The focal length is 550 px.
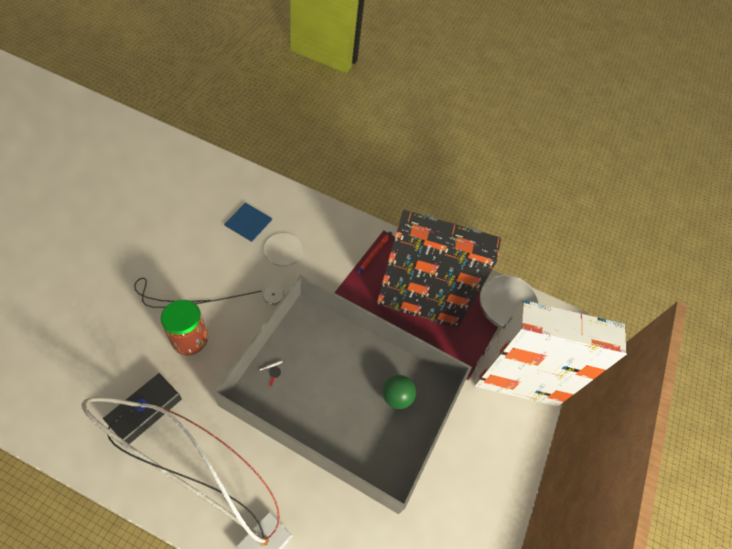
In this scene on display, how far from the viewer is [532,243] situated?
2.230 metres

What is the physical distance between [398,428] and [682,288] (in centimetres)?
164.4

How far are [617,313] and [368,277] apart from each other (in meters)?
1.274

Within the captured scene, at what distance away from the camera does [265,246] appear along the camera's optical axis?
127.5cm

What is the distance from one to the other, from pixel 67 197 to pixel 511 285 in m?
1.052

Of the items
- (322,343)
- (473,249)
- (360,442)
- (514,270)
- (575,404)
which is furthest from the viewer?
(514,270)

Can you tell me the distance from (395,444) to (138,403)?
1.609ft

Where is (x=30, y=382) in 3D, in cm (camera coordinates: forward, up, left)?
(106.4, -20.7, 64.5)

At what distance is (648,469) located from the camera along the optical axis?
95.8 cm

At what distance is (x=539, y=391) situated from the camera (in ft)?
3.645

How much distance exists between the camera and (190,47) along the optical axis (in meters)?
2.603

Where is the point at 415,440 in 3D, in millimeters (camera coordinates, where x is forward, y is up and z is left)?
(1085, -326, -98)

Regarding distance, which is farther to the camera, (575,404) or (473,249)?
(575,404)

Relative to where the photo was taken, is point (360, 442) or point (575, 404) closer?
point (360, 442)

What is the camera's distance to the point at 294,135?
238.7 cm

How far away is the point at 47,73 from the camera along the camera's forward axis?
58.39 inches

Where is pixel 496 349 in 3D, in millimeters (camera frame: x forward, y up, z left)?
(1053, -142, -248)

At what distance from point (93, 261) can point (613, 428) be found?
1.177m

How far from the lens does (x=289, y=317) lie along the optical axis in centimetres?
119.0

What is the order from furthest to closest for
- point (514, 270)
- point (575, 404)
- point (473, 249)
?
point (514, 270) > point (575, 404) > point (473, 249)

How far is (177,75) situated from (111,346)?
176.2cm

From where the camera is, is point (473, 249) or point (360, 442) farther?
point (360, 442)

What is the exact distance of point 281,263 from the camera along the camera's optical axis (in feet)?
4.124
